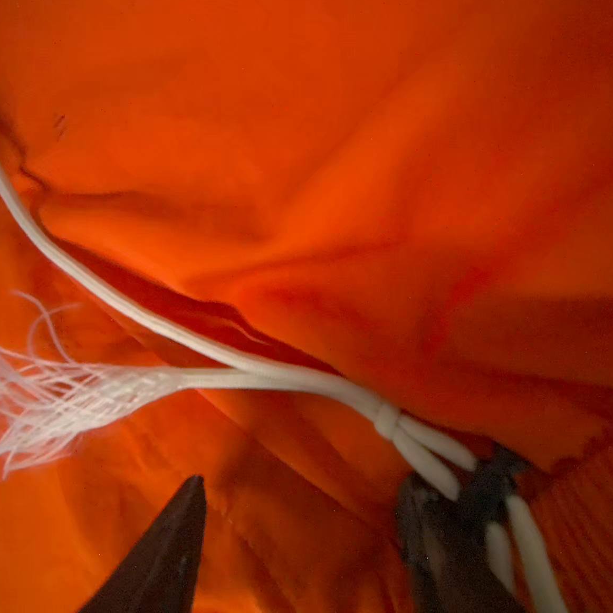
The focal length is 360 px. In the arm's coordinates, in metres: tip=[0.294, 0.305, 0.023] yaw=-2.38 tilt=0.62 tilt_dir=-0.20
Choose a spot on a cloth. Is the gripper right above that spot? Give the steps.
Cloth: at (469, 192)
Spot straight below the gripper: (313, 476)
Error right in the picture ≈ 0.042 m
Error up in the picture ≈ 0.073 m
Picture right, in the arm's axes = (cos(yaw), sin(yaw)) = (cos(-2.38), sin(-2.38)) = (-0.724, -0.690)
Picture up, in the arm's axes = (-sin(yaw), cos(yaw)) = (0.690, -0.724)
Move = error right × picture right + error up × picture up = 0.042 × (-0.724, -0.690) + 0.073 × (0.690, -0.724) = (0.020, -0.082) m
New position = tip + move = (0.294, 0.305) + (0.020, -0.082) = (0.314, 0.223) m
Length of the move = √(0.020² + (-0.082)²) = 0.084 m
Lined up (within 0.02 m)? 0.084 ≥ 0.02, so no
